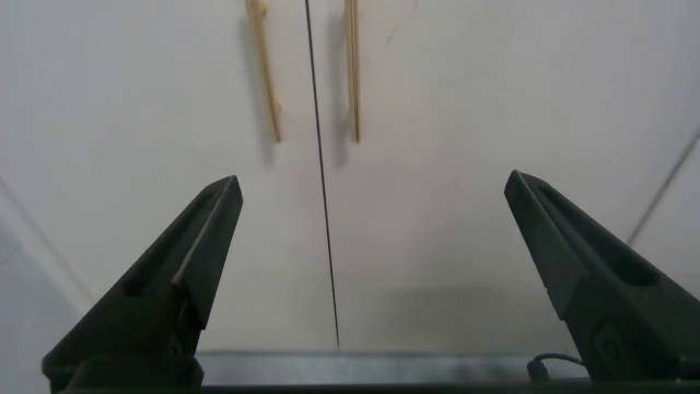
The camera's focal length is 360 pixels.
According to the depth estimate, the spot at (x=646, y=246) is 19.0in from the camera.
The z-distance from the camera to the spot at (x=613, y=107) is 13.9in.
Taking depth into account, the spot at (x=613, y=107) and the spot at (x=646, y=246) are 9.8in apart.
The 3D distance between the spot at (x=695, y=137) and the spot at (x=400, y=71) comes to 12.9in.
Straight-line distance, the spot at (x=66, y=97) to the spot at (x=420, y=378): 29.1in.
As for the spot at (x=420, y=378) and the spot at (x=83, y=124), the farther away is the spot at (x=420, y=378).
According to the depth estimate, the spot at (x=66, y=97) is 13.3in from the camera.
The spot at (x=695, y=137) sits 14.8in from the camera.
